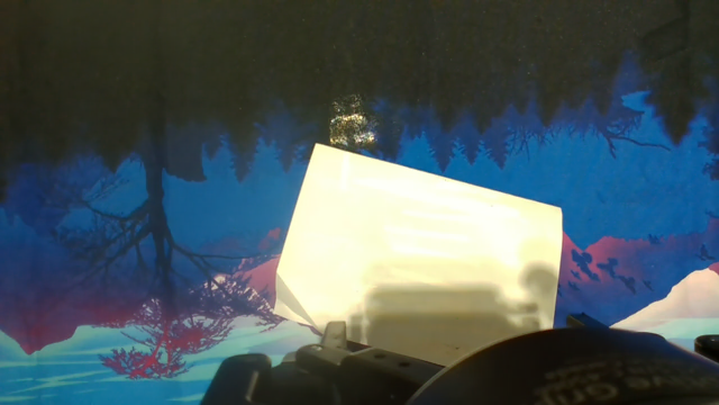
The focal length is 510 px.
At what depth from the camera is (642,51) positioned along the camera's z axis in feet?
1.38

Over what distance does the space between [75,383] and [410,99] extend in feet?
1.21

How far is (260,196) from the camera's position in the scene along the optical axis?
0.43m

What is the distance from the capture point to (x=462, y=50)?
423 mm

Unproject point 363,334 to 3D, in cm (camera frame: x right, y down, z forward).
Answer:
(-0.2, 9.4, 36.9)

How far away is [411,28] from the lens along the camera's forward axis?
1.385ft

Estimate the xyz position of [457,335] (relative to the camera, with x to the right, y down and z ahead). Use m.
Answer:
(0.069, 0.099, 0.383)

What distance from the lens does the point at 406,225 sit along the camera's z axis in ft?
1.32

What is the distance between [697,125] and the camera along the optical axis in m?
0.42

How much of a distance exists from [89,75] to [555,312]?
437mm

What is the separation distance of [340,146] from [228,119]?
0.10 m

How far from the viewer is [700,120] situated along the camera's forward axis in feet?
1.39

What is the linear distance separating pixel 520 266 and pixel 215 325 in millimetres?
257

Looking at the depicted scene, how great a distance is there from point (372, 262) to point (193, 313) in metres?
0.16

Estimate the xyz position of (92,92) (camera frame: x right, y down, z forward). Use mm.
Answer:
(-228, -93, 424)

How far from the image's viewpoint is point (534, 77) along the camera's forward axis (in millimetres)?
423

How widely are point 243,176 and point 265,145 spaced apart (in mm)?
32

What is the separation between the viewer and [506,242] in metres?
0.41
